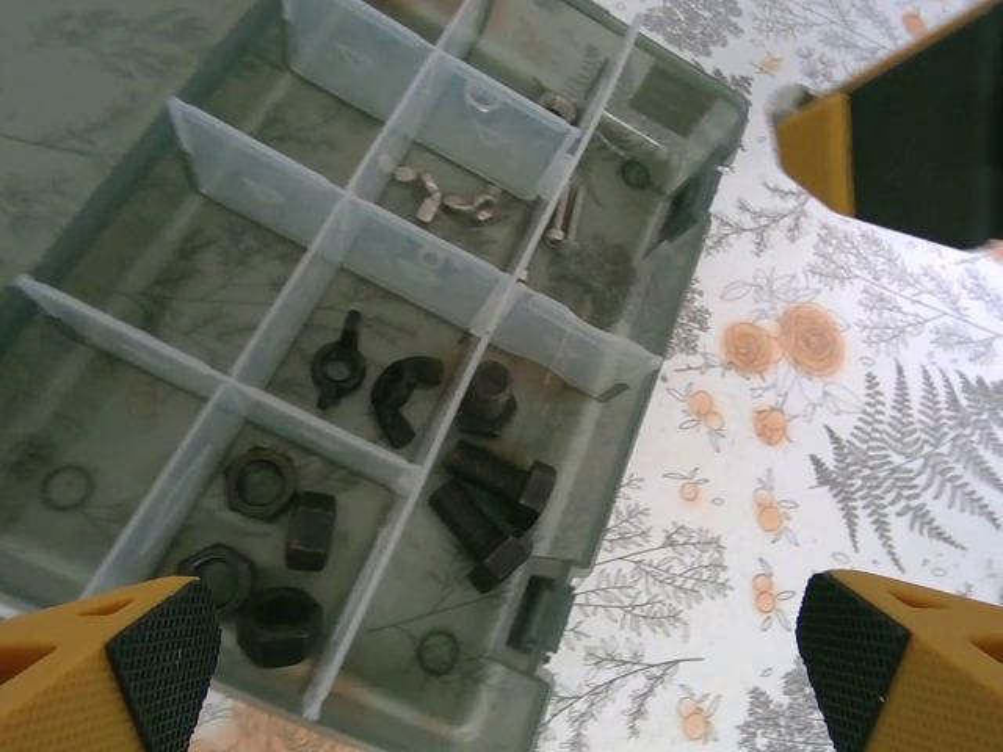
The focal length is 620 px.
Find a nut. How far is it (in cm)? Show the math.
Location: (279, 618)
Edges: (237, 628), (320, 628)
Size in the image = 320 - 237 = 83 px
True size ~ 2.6 cm
Distance = focal length * true size / size in the image = 620 * 2.6 / 83 = 19.4 cm
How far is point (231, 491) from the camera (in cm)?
20.9
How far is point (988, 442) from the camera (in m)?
0.335
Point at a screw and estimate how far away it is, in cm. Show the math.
Location: (524, 489)
Edges: (465, 441), (544, 505)
Size in the image = sqrt((544 - 465)**2 + (505 - 441)**2) = 102 px
True size ~ 3.9 cm
Distance = focal length * true size / size in the image = 620 * 3.9 / 102 = 23.7 cm
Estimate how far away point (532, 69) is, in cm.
31.1
